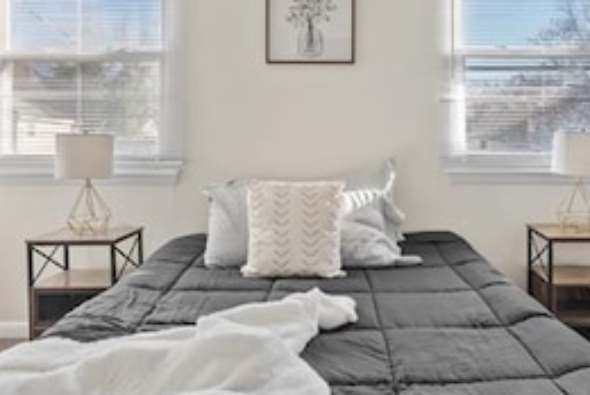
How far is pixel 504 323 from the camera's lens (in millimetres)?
2086

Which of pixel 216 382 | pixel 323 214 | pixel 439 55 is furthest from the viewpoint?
pixel 439 55

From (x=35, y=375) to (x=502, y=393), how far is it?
101cm

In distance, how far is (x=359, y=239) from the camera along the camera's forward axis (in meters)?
3.01

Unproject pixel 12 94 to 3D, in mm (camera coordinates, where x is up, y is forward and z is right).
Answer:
(575, 3994, -1511)

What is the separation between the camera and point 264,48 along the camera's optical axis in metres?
3.81

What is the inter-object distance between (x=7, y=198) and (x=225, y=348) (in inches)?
111

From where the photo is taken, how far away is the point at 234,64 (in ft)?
12.6

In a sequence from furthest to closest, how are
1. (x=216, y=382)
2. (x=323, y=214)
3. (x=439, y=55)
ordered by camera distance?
(x=439, y=55), (x=323, y=214), (x=216, y=382)

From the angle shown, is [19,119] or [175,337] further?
[19,119]

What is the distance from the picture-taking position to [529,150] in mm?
3723

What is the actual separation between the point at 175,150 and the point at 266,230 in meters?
1.16

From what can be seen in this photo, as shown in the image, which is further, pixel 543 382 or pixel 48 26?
pixel 48 26

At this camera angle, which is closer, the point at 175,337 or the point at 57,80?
the point at 175,337

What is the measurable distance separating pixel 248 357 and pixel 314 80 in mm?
2452

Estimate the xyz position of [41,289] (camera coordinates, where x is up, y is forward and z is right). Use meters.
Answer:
(-0.41, 3.49, -1.16)

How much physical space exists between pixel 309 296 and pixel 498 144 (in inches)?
80.5

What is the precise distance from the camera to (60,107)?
156 inches

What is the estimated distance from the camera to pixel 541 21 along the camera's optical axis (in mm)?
3679

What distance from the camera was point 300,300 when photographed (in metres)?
2.00

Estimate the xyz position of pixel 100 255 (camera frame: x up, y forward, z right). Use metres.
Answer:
(-0.30, 4.01, -1.03)

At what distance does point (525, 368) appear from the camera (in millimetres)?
1693

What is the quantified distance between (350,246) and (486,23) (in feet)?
5.21
